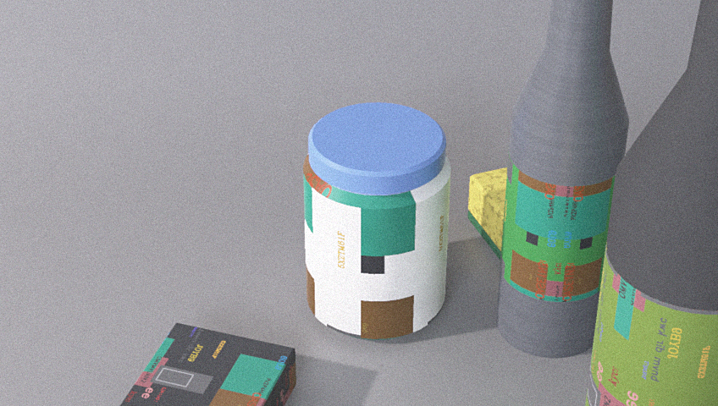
### Guess how far the jar near (376, 220) is from the lens. I need it in inches.
27.9

### So is pixel (422, 319) further from the camera than 20 in, would you say? Return a boolean.
true

### How far is pixel (633, 132) located from pixel (29, 337) (inches)?
17.2

### Can you measure the jar near (376, 220) to pixel (559, 350) (inches)?
5.1

